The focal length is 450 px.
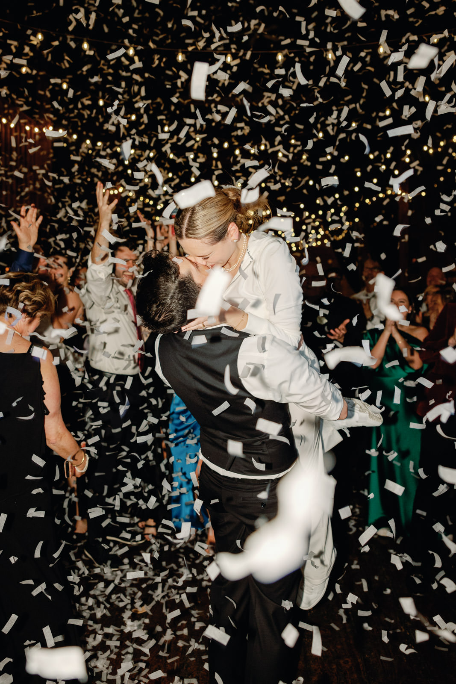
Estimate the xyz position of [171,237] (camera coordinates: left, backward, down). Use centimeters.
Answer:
(45, -357, -84)

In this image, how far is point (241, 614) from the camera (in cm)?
176

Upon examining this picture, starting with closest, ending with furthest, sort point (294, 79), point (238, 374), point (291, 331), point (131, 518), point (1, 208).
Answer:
point (238, 374) < point (291, 331) < point (131, 518) < point (294, 79) < point (1, 208)

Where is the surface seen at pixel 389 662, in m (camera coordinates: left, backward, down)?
(-0.82, -2.28, 1.63)

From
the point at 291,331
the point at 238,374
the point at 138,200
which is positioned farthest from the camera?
the point at 138,200

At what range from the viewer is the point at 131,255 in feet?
12.0

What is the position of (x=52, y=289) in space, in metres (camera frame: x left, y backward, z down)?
(1.37, -3.51, -0.41)

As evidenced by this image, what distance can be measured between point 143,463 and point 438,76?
3731 millimetres

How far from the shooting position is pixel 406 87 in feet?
14.6

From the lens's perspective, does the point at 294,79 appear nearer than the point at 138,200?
Yes

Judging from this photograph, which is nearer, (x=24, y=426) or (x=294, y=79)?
(x=24, y=426)

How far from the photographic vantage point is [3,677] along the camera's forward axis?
2080 mm

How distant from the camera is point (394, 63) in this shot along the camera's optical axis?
4.14 meters

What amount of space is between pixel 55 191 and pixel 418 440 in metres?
6.39

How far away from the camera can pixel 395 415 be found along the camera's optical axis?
3.37 metres

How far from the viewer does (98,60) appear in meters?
4.84

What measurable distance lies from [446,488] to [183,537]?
1.88 meters

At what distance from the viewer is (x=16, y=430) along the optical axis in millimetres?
1984

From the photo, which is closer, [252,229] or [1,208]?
[252,229]

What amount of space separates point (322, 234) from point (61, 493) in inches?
292

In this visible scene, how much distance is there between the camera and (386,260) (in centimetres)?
802

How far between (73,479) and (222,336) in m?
2.61

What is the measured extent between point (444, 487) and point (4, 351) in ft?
8.90
